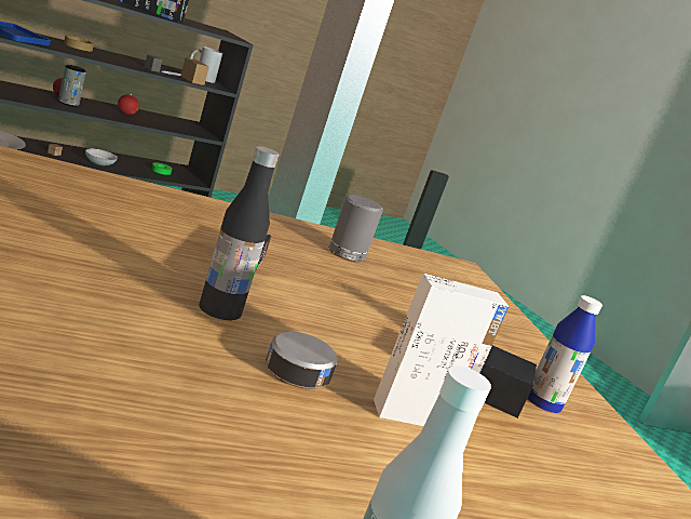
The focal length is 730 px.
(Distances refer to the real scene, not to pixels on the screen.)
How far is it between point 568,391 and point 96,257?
693 mm

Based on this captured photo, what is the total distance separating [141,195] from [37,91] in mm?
1362

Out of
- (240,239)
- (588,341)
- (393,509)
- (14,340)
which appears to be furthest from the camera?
(588,341)

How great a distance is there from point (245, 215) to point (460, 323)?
30.4 cm

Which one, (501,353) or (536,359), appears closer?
(501,353)

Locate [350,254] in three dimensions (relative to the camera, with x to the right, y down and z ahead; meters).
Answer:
(0.009, -0.009, 1.356)

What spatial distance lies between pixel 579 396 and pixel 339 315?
1.286 feet

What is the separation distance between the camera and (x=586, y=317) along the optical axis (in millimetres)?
1004

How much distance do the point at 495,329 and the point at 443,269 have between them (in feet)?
2.19

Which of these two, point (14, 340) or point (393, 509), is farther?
point (14, 340)

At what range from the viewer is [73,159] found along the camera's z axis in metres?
2.48

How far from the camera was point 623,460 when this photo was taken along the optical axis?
97.3cm

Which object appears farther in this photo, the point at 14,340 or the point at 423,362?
the point at 423,362

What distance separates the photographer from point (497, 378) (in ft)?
3.22

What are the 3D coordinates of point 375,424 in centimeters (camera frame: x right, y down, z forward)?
(3.5, 19.3, 85.0)

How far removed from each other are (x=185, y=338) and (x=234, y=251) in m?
0.13

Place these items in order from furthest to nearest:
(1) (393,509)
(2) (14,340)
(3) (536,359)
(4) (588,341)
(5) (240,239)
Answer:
(3) (536,359)
(4) (588,341)
(5) (240,239)
(2) (14,340)
(1) (393,509)

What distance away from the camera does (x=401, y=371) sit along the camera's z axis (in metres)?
0.85

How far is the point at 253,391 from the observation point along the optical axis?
32.65 inches

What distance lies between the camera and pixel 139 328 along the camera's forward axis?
879mm

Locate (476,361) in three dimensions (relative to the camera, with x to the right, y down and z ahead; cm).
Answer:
(15.5, 12.0, 85.8)

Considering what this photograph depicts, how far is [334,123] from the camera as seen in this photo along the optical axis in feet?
7.39

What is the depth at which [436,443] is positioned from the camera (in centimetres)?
48.7
